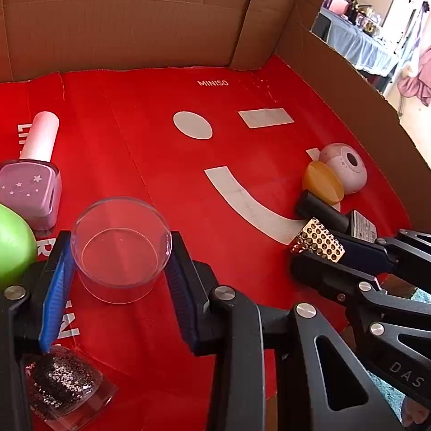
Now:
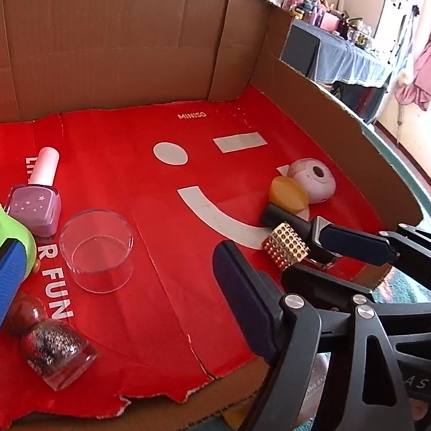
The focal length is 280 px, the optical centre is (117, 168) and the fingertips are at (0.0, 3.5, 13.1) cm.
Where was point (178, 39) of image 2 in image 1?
out of view
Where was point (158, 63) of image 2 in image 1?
[179, 20]
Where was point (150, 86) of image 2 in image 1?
[167, 46]
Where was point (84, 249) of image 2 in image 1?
[96, 245]
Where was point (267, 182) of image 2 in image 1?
[299, 167]
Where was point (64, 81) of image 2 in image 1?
[67, 33]
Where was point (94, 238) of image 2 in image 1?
[108, 232]
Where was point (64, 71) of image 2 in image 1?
[68, 21]
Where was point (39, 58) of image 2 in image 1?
[39, 5]
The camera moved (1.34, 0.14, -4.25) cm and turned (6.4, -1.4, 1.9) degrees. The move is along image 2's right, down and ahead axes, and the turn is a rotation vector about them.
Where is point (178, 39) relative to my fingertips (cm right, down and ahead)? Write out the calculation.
Same point in image 1: out of view, so can't triangulate
Depth by eye ≈ 25.1 cm
Right of the camera ≈ 6.0 cm
Down from the camera ≈ -12.8 cm
From the fingertips = (right, down, depth) - fingertips = (6.0, -12.8, 25.1) - (0.0, 3.5, 13.1) = (6.0, -16.3, 12.0) cm
Would closing now pinch that exact spot? no
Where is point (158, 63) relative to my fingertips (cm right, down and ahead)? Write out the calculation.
Same point in image 1: (179, 20)
Lens distortion: too large to triangulate
Depth by eye ≈ 26.4 cm
Right of the camera ≈ 4.1 cm
Down from the camera ≈ -10.6 cm
From the fingertips = (right, down, depth) - fingertips = (4.1, -10.6, 26.4) - (0.0, 3.5, 13.1) = (4.1, -14.1, 13.3) cm
Would closing now pinch that exact spot? no
